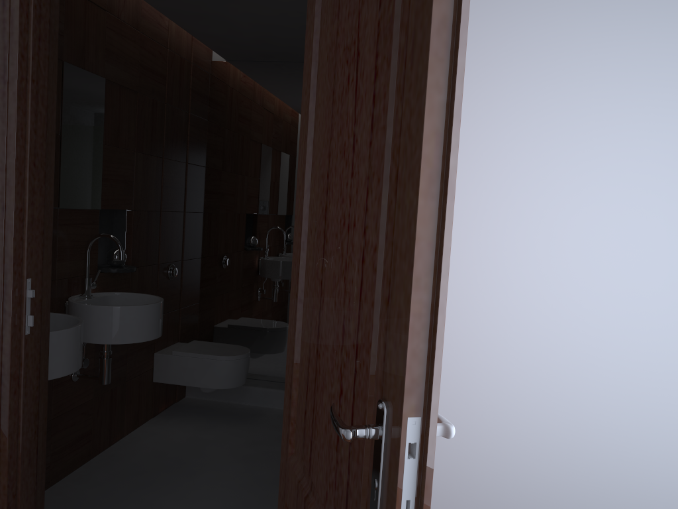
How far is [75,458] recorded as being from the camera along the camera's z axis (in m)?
2.85

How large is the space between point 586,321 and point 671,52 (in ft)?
1.82

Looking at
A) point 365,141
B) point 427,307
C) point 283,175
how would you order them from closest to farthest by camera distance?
point 427,307 → point 365,141 → point 283,175

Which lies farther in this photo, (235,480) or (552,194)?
(235,480)

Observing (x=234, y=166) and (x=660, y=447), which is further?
(x=234, y=166)

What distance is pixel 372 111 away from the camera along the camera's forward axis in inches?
30.2

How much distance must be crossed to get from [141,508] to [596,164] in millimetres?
2322

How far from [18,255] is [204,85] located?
282cm

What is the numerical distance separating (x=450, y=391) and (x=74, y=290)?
2093 mm

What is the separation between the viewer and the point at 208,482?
283cm

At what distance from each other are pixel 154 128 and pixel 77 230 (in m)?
0.90

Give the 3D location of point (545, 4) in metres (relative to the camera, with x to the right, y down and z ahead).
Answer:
(0.42, -0.50, 1.19)

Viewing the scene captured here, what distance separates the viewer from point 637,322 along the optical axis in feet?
3.90

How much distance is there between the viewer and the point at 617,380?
1.20m

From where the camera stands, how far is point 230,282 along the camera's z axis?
411 cm

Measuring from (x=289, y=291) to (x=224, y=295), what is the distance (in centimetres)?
47

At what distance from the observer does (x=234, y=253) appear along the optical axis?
4092 mm

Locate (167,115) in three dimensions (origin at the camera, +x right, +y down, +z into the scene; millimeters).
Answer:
(-1021, -827, 3502)

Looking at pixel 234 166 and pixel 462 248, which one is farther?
pixel 234 166

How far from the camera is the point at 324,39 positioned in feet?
3.48

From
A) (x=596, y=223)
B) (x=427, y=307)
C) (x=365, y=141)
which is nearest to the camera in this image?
(x=427, y=307)

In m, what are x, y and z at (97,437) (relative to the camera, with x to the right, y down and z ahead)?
(-1.24, 0.94, 3.03)

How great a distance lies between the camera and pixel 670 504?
120 cm
